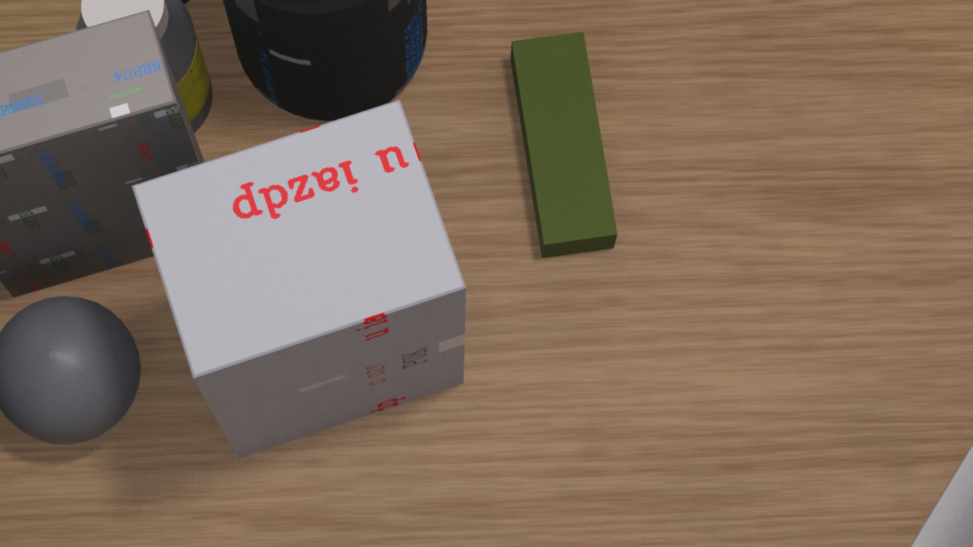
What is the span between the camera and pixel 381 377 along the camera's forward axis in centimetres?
81.3

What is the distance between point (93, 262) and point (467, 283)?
14.8cm

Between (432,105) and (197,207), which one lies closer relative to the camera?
(197,207)

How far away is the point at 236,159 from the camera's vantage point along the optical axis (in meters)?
0.734

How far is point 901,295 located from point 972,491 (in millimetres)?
84

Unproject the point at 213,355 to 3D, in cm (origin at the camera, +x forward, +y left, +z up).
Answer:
(71.7, 8.8, -2.6)

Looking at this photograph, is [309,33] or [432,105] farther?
[432,105]

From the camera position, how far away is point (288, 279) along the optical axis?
72.4 centimetres

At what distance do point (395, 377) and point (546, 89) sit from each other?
141 millimetres

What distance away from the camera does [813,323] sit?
886 mm

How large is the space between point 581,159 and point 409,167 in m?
0.159

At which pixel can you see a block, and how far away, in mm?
(562, 145), 880 mm

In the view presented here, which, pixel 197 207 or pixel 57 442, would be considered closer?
pixel 197 207

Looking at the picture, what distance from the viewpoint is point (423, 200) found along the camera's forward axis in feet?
2.399

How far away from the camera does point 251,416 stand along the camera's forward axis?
31.60 inches

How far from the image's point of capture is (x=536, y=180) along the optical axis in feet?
2.876

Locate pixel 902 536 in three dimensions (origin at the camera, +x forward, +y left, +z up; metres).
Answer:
(0.866, -0.162, -0.103)

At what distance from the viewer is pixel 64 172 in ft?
2.495

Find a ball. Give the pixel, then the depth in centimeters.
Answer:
(67,370), 82.0 centimeters
